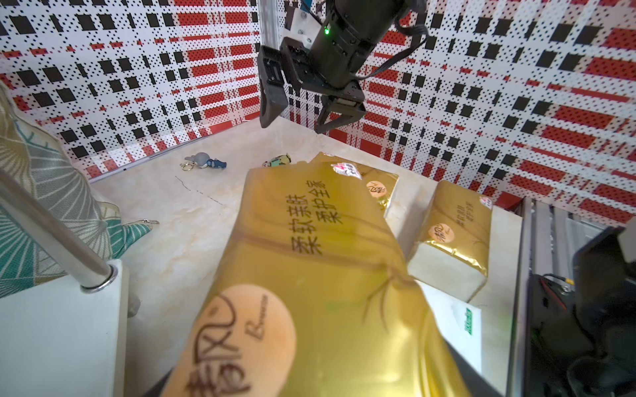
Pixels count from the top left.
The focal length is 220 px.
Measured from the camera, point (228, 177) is 47.7 cm away.
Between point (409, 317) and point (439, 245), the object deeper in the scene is point (439, 245).
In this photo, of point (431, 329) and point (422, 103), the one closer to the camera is point (431, 329).
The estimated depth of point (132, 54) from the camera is 46.3 cm.
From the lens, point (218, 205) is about 41.4 cm away.
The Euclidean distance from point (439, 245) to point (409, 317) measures 24.2 cm.
